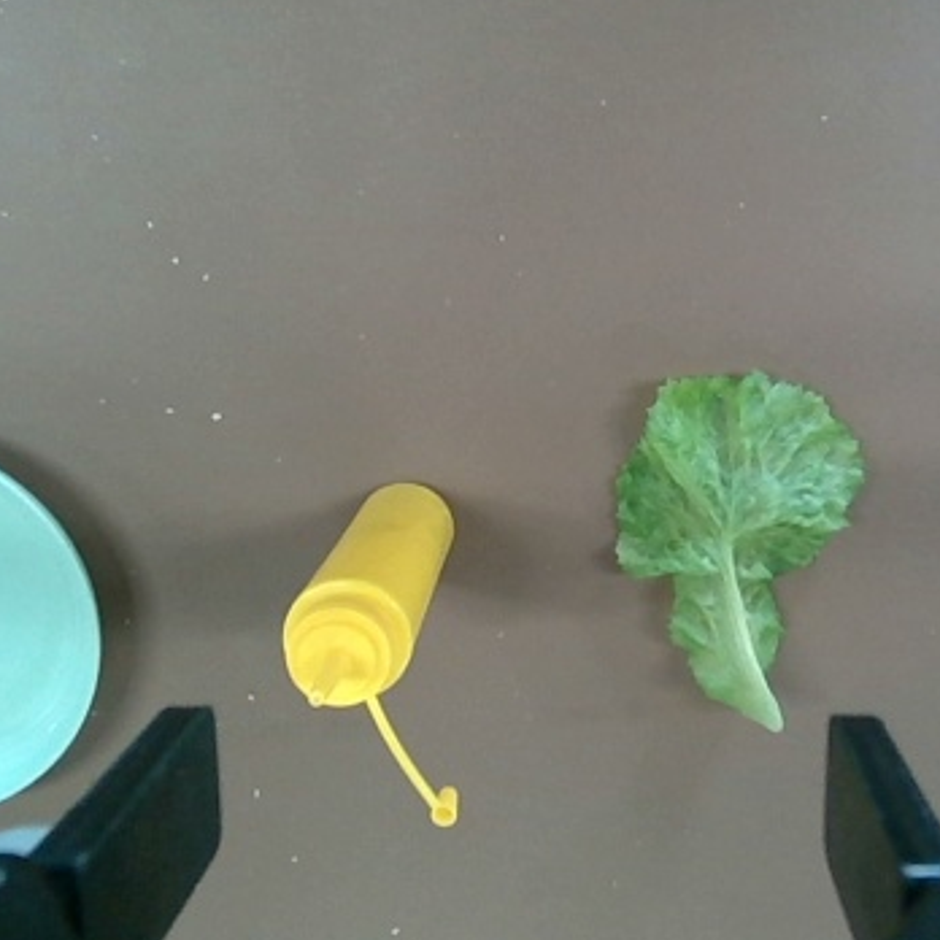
In the camera's image, would moving the green lettuce leaf straight to the left head it toward the yellow squeeze bottle at pixel (352, 630)?
=> yes
To decrease the gap between the yellow squeeze bottle at pixel (352, 630) and the green lettuce leaf by moving only the yellow squeeze bottle at pixel (352, 630), do I sweep it right or left in the image?
=> right
Sweeping a ruler's edge top-to-bottom across the picture, which object does it meet first, the green lettuce leaf or the yellow squeeze bottle at pixel (352, 630)?
=> the green lettuce leaf
